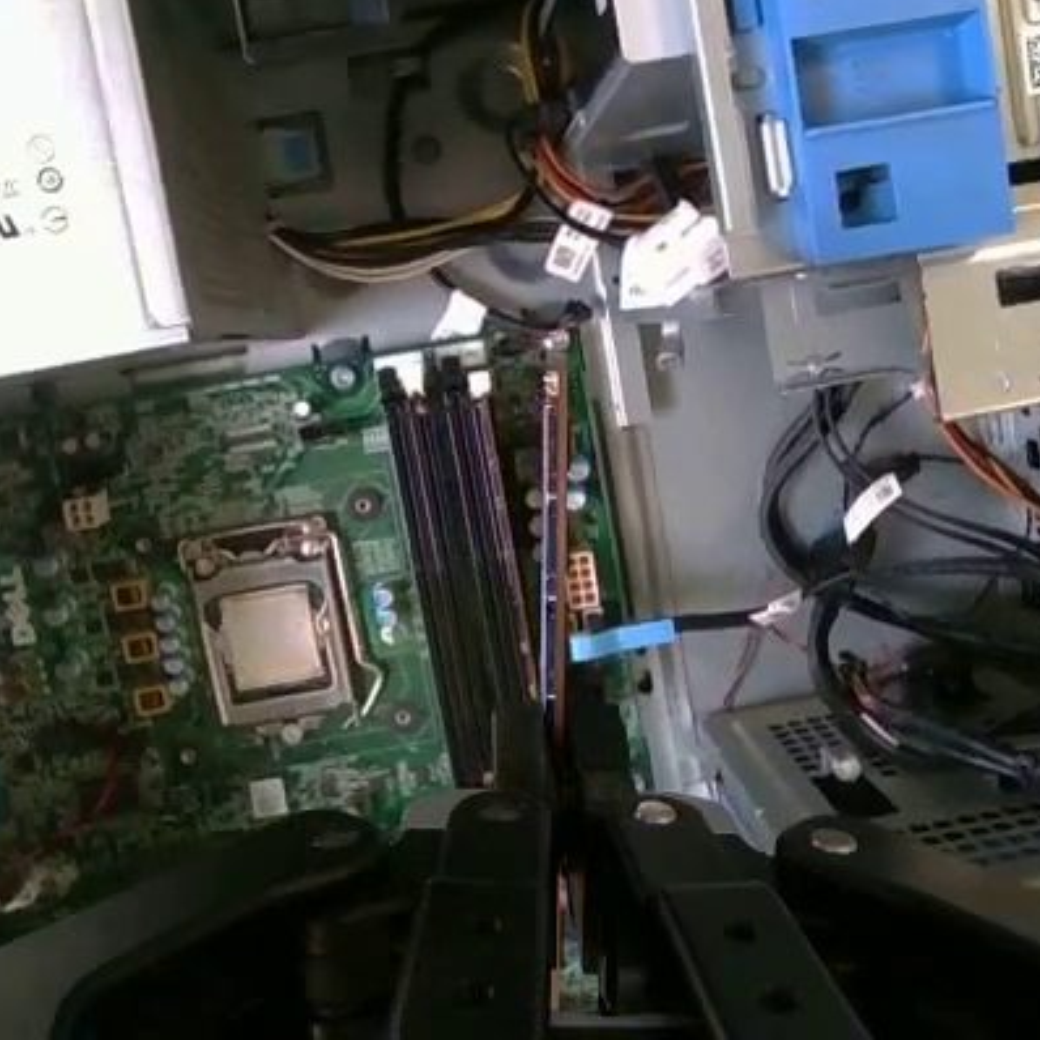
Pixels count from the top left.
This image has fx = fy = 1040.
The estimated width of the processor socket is 5.1cm.
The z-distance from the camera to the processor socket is 34.5cm.
